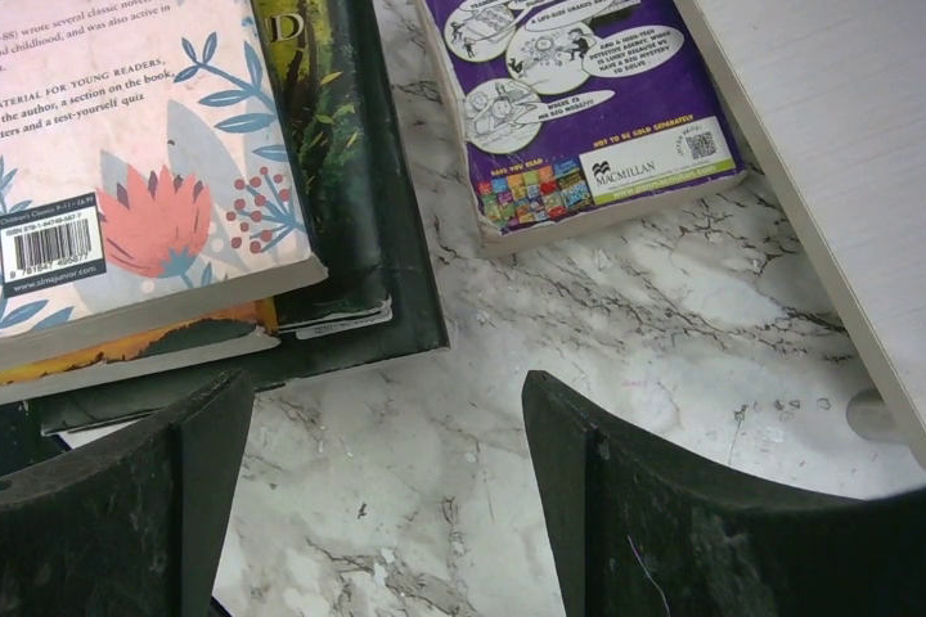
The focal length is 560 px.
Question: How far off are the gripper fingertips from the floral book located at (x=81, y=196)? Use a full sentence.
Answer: The floral book located at (x=81, y=196) sits 0.093 m from the gripper's fingertips.

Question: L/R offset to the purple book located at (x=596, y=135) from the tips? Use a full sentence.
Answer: Laterally, the purple book located at (x=596, y=135) lies away from the gripper tips by 0.102 m to the right.

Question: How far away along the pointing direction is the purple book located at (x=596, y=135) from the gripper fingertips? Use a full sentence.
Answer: The approach depth from the fingertips to the purple book located at (x=596, y=135) is about 0.163 m.

